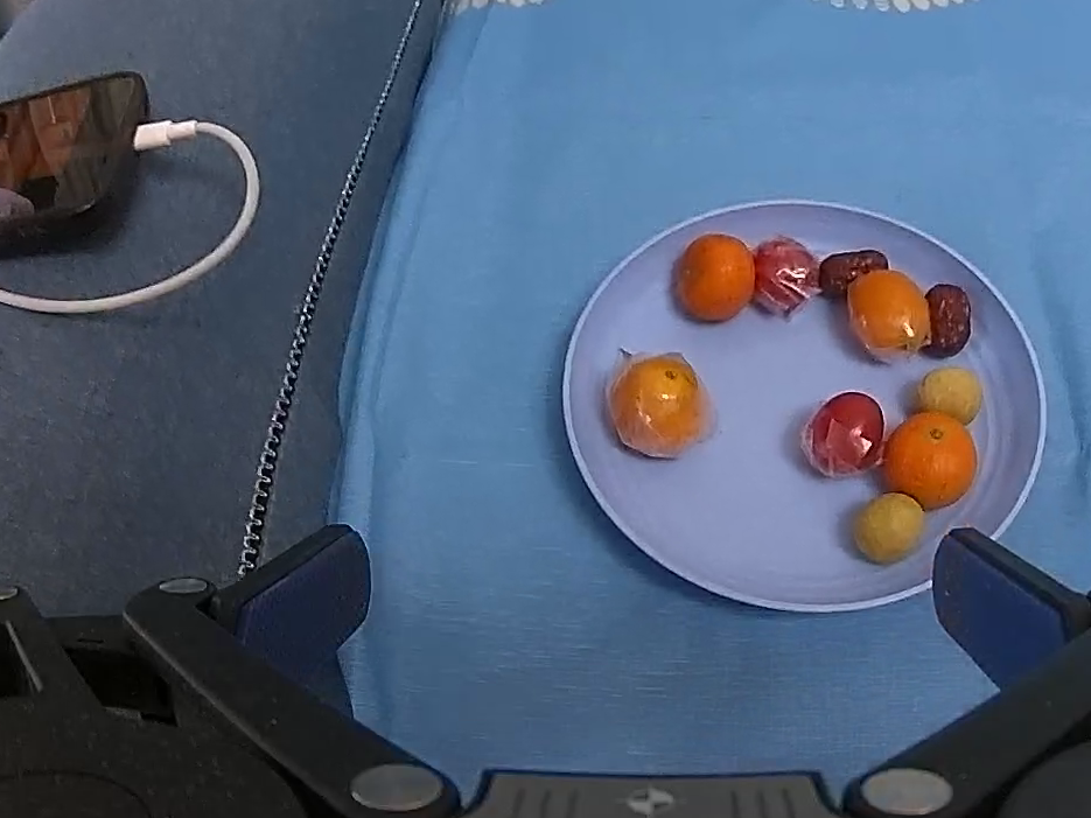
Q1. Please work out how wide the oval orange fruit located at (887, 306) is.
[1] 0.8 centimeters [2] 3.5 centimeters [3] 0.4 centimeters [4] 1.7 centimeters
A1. 2

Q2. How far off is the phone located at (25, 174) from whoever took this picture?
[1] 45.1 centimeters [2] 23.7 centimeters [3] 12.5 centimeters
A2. 2

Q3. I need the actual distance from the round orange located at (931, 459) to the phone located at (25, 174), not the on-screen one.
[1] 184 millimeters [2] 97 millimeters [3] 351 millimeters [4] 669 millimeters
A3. 3

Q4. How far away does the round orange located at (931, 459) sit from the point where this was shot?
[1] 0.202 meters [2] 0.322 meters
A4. 2

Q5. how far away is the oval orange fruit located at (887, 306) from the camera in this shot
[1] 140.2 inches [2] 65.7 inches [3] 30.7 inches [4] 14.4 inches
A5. 4

